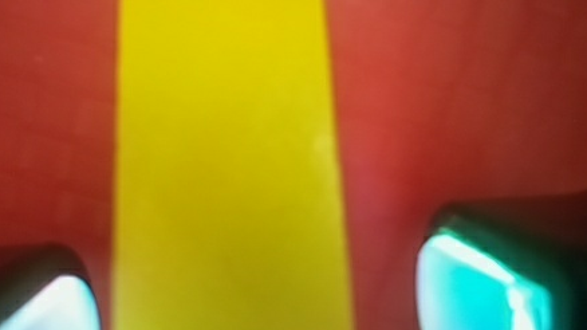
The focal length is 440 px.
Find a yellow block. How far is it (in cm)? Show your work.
Location: (239, 203)
Edges: (114, 191), (342, 191)
Span in the image = 342 - 114 = 228 px
Actual span ≈ 3.5 cm
Depth = focal length × actual span / span in the image = 440 × 3.5 / 228 = 6.8 cm
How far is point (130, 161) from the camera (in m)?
0.07
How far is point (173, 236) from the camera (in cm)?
6.7
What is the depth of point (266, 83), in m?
0.07
